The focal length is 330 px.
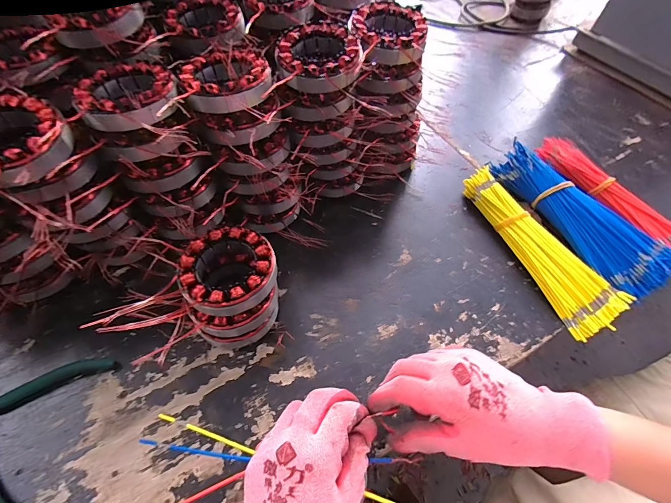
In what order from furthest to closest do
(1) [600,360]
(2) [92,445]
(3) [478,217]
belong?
(1) [600,360]
(3) [478,217]
(2) [92,445]

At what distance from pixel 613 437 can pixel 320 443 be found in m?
0.198

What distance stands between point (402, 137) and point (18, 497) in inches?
21.22

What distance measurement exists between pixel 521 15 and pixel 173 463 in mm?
1080

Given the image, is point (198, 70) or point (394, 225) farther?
point (394, 225)

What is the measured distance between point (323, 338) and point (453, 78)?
1.890 feet

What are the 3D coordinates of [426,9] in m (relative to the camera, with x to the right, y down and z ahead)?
(0.228, -0.609, 0.826)

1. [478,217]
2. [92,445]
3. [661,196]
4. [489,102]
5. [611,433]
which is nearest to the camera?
[611,433]

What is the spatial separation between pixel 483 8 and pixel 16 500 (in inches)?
47.23

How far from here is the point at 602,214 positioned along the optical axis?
413 millimetres

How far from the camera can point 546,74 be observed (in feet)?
2.236

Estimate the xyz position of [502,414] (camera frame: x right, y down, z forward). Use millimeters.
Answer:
(115, 113, 227)

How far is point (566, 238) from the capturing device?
1.390 ft

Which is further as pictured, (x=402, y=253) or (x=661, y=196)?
(x=661, y=196)

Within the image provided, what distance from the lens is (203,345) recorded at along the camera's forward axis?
350 mm

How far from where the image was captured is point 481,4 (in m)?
0.859

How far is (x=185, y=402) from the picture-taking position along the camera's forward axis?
0.319 m

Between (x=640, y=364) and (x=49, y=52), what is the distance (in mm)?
1352

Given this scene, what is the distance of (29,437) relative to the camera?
29.5cm

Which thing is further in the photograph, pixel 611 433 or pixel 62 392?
pixel 62 392

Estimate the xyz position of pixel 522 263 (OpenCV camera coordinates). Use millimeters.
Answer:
(233, 15, 410)

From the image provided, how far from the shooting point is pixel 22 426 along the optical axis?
30.2 cm

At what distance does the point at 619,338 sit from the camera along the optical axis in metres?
0.938
